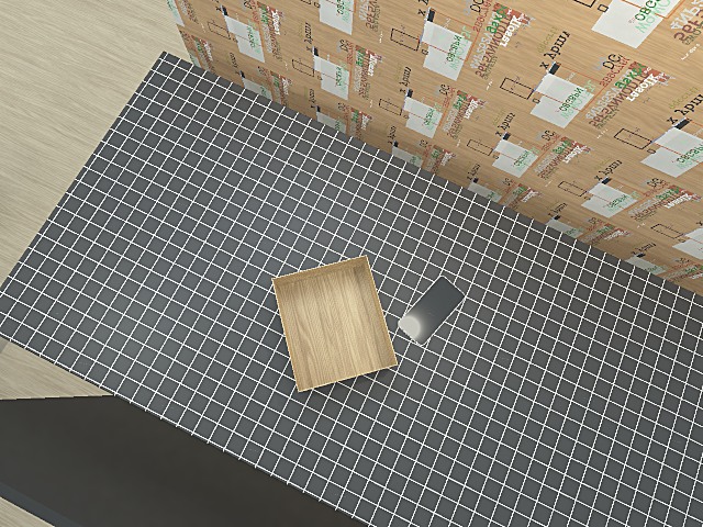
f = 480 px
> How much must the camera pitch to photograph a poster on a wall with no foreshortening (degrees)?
75°
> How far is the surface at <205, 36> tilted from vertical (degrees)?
0°
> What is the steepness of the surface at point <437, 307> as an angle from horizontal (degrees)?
0°
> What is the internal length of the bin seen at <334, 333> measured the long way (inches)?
9.0 inches
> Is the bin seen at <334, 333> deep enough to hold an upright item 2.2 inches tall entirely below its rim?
yep
